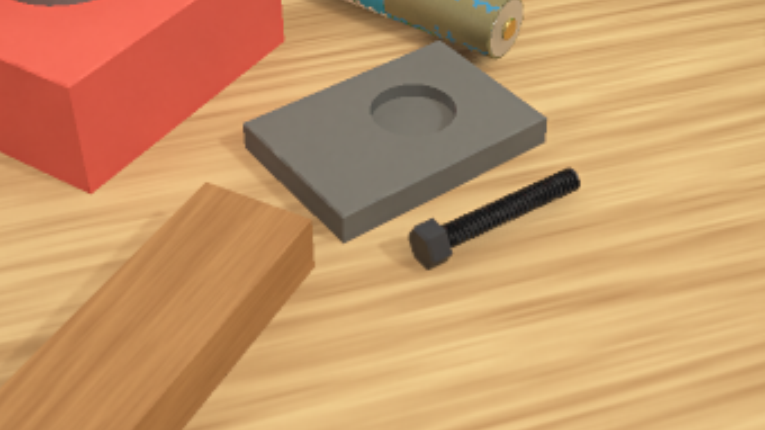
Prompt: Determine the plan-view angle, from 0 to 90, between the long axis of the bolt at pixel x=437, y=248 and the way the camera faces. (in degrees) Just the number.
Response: 58

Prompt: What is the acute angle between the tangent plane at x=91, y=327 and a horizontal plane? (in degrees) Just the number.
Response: 0

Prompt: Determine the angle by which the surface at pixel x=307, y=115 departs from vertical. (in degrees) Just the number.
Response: 90

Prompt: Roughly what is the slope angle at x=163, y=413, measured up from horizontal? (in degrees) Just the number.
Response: 89

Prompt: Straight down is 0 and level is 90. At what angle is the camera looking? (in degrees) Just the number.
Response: 48

